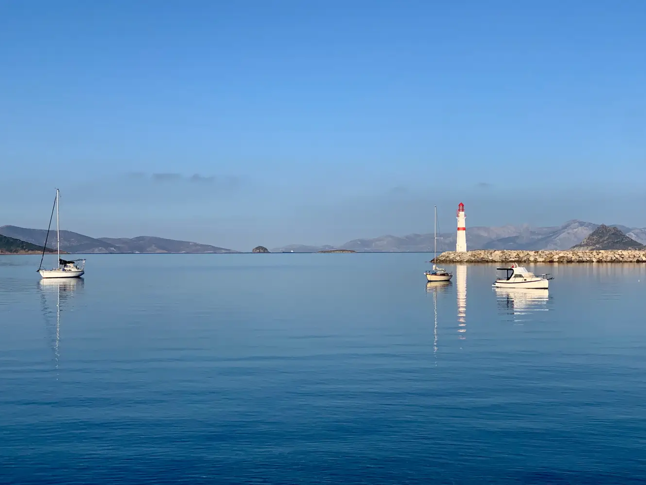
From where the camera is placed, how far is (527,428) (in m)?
16.8

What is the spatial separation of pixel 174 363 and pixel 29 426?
10201 mm

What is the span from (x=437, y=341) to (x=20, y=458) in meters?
23.1

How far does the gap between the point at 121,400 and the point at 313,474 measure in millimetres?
9132

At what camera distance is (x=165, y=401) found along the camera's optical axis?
20.1 meters

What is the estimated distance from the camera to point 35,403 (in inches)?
782

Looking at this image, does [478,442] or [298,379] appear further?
[298,379]

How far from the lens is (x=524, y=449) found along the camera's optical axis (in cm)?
1504

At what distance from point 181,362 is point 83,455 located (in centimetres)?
1265

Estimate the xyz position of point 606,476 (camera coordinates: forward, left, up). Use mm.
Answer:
(13423, -6059, -5009)

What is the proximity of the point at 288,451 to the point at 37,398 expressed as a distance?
33.3 feet

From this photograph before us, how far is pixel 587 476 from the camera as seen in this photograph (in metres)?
13.4

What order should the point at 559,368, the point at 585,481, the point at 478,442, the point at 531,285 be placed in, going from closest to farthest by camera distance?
the point at 585,481
the point at 478,442
the point at 559,368
the point at 531,285

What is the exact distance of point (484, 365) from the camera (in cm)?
2604

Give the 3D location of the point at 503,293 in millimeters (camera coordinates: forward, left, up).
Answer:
(68866, -19843, -5630)

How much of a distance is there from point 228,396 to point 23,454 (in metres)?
7.00

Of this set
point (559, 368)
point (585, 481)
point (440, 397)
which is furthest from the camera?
point (559, 368)

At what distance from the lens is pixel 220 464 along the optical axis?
14.2 meters

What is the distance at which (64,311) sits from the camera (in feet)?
167

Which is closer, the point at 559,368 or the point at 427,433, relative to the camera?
the point at 427,433

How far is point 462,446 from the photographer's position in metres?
15.3

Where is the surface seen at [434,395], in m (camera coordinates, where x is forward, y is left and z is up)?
(20.72, -3.68, -5.04)

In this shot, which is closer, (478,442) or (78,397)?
(478,442)
